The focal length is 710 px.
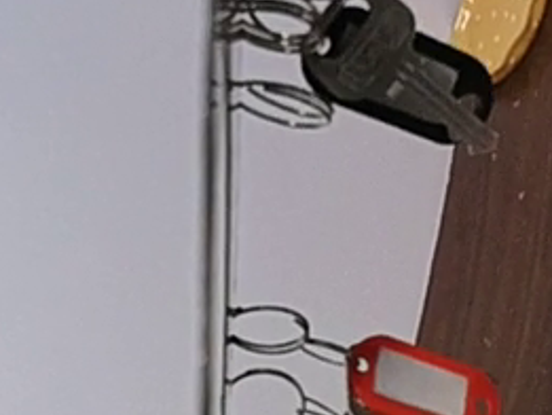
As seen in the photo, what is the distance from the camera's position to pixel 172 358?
693 mm

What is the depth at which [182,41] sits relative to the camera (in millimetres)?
765

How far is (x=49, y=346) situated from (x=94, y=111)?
0.246 m

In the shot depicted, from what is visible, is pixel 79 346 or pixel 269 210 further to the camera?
pixel 269 210

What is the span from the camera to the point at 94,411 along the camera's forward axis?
0.661 metres

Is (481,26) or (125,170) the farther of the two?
(481,26)

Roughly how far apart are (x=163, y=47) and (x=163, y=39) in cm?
1.0

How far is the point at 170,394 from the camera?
685 mm

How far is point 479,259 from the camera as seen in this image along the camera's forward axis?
68.2 cm

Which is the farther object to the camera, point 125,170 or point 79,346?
point 125,170

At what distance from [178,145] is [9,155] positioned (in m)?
0.177

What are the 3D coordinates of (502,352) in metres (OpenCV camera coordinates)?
(0.196, 0.126, 0.589)

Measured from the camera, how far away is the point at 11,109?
695 mm

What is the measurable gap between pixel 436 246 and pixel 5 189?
0.470 meters

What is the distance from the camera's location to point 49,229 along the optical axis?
0.684m

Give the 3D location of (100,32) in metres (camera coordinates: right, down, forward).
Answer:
(-0.190, -0.189, 0.740)

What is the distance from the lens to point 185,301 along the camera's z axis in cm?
70.8
